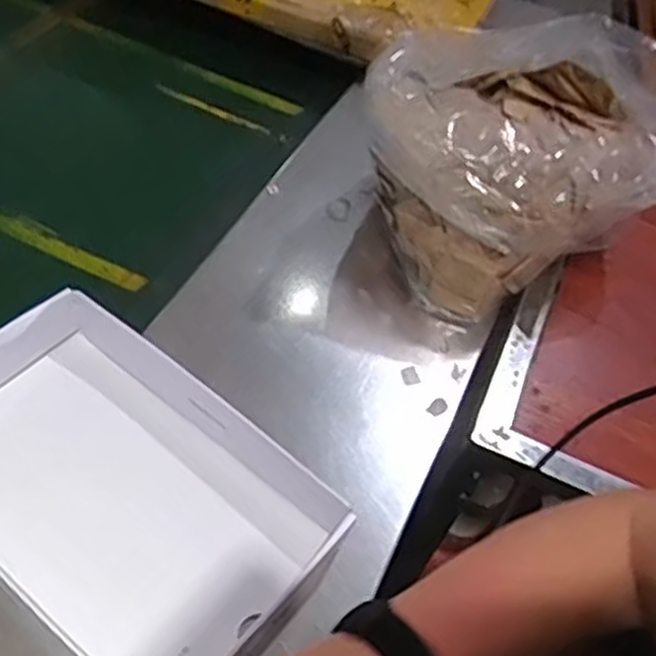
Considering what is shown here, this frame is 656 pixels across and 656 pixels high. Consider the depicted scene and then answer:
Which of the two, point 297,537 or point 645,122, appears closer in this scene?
point 297,537

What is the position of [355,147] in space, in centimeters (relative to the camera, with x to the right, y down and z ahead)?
(2.9, -19.0, 83.0)

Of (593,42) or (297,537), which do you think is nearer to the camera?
(297,537)

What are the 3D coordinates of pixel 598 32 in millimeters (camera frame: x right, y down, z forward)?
(229, -250, 672)

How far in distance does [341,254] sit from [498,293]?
0.154 meters

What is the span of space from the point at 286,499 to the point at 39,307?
24.7 cm

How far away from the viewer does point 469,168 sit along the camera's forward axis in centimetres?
65.0

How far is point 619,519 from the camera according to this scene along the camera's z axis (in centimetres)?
39.8

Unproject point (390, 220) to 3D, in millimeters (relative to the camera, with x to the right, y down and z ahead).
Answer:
(58, -101, 738)

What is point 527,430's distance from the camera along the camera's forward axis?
0.642 m

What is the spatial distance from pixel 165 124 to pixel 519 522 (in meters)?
0.727

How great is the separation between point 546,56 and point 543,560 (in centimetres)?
51.4

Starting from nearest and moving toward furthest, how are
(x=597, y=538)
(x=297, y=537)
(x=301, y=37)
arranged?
(x=597, y=538) → (x=297, y=537) → (x=301, y=37)

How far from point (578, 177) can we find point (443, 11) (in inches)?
13.76

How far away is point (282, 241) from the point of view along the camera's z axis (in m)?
0.756

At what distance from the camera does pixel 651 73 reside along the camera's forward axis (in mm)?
713

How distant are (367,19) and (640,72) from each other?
1.159 feet

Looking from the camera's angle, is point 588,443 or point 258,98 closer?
point 588,443

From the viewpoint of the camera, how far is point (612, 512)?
406 mm

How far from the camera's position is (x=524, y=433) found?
63.9 cm

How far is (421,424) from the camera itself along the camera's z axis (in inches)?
25.43

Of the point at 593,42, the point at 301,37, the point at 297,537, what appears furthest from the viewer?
the point at 301,37

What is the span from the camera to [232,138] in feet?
3.107
